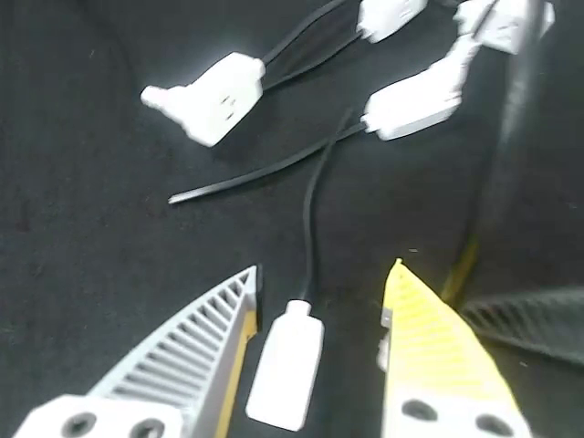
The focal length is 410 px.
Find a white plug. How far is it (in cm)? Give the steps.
Location: (207, 107)
Edges: (200, 77), (224, 135)
Apparent span = √((224 − 200)² + (135 − 77)²) = 63 px
True span ≈ 3.4 cm
Depth = focal length × true span ÷ apparent span = 410 × 3.4 ÷ 63 = 22.1 cm
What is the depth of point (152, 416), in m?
0.071
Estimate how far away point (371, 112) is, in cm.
25.7
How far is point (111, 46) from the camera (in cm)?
27.4
